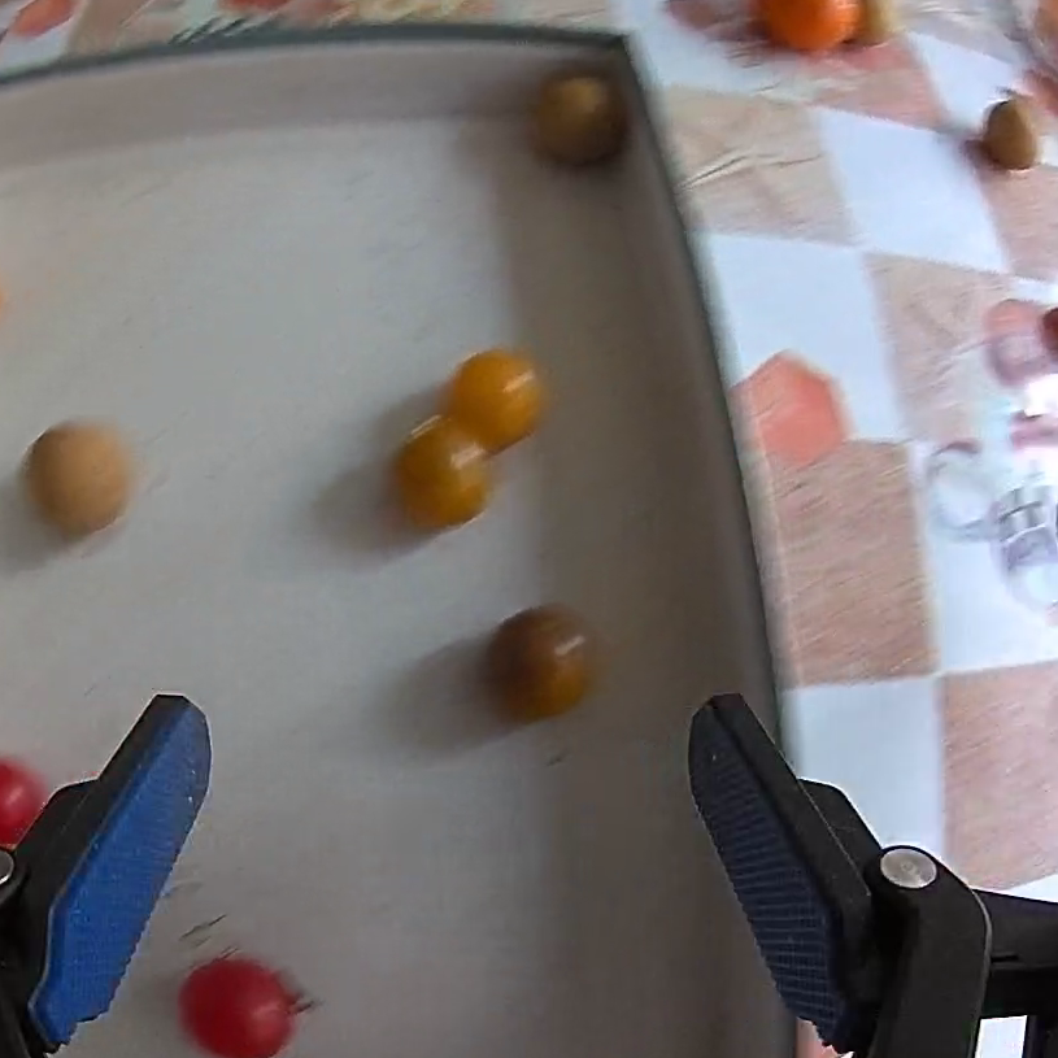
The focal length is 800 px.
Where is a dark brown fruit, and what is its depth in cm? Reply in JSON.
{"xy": [540, 664], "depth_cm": 15.1}
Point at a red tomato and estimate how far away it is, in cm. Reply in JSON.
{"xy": [235, 1009], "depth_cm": 12.4}
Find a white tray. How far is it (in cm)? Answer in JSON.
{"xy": [717, 334], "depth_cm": 16.0}
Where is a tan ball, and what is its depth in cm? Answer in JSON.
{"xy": [77, 474], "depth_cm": 15.6}
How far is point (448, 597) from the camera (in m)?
0.172
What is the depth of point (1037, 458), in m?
0.195
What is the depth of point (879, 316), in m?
0.207
